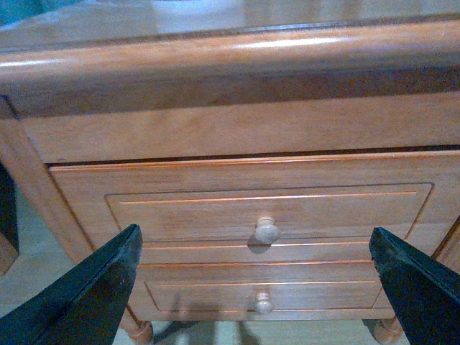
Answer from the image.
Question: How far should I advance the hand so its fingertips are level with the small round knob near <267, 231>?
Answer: 117 mm

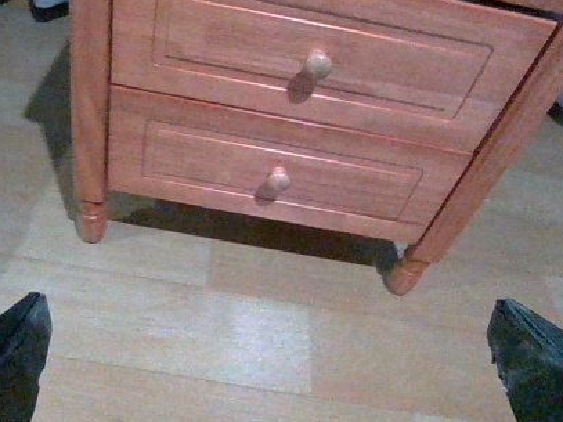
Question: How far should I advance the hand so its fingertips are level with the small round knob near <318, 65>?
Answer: 397 mm

